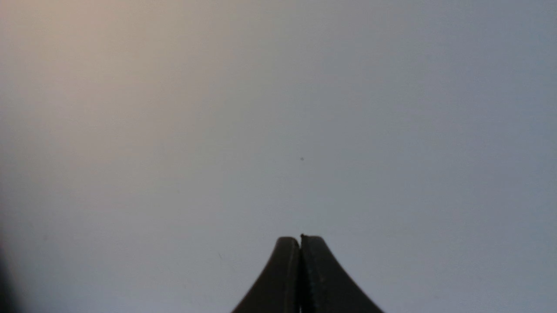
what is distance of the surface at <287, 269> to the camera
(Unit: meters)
Approximately 0.093 m
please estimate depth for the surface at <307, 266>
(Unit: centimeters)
Approximately 9.6 cm
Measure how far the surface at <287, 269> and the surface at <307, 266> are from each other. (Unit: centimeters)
Approximately 0.5 cm
